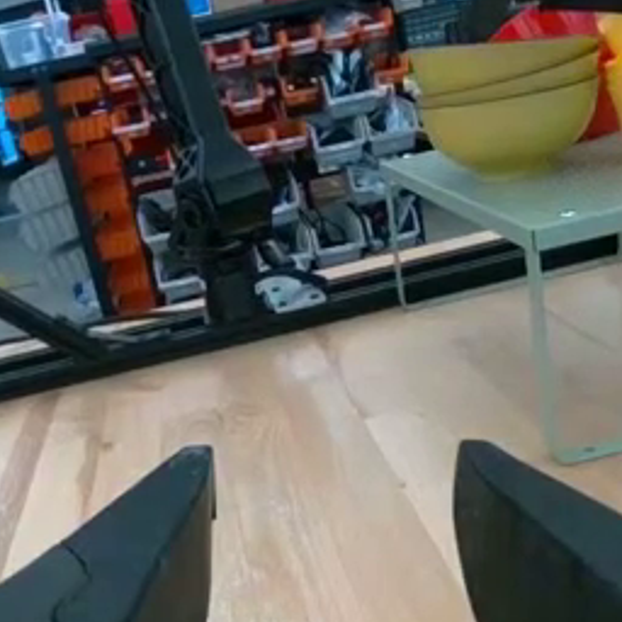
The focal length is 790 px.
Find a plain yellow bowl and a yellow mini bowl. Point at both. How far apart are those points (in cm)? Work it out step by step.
Plain yellow bowl: pixel (509, 132), depth ≈ 47.4 cm
Yellow mini bowl: pixel (579, 69), depth ≈ 45.8 cm
Difference in the image plane ≈ 4.9 cm
Depth difference = 47.4 − 45.8 = 1.6 cm
Straight-line distance = √(difference in the image plane² + depth difference²) = √(4.9² + 1.6²) = 5.2 cm
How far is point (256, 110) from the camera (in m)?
2.285
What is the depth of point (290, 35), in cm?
218.2
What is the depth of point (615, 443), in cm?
43.9
